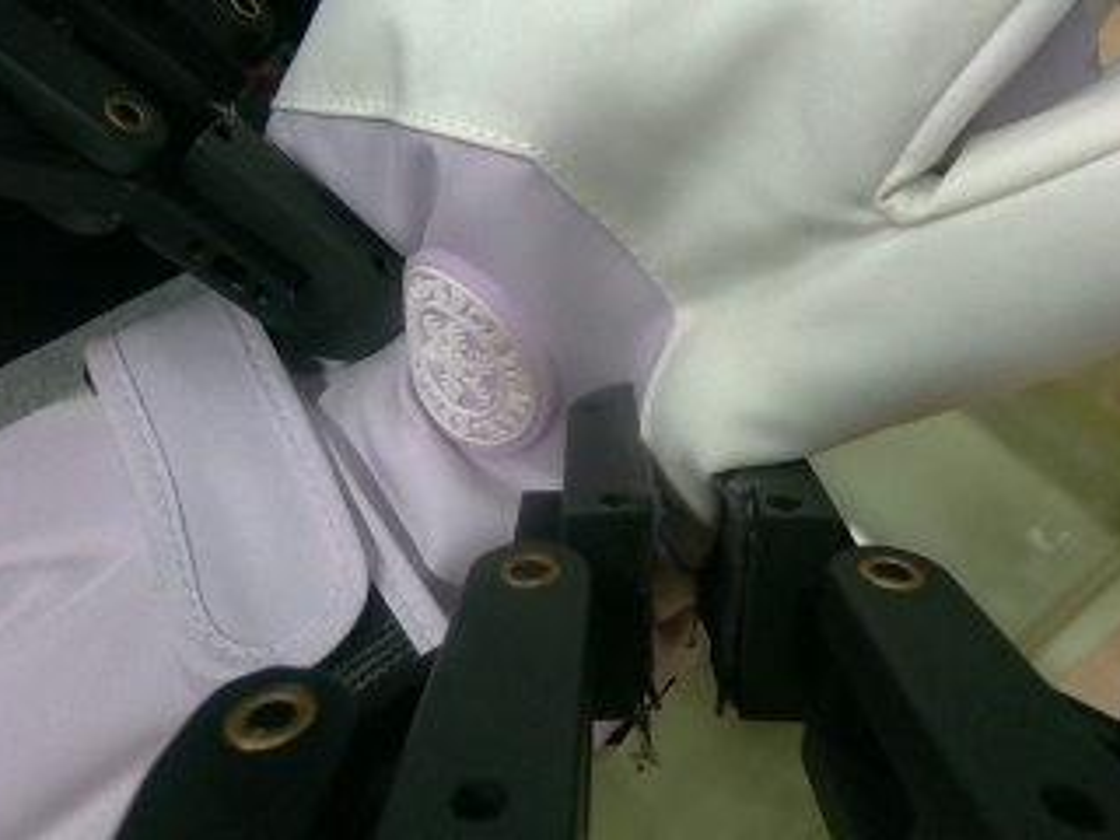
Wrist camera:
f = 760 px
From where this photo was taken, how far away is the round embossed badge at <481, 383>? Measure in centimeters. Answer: 9.6 cm.
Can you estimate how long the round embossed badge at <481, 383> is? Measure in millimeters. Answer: 23 mm.
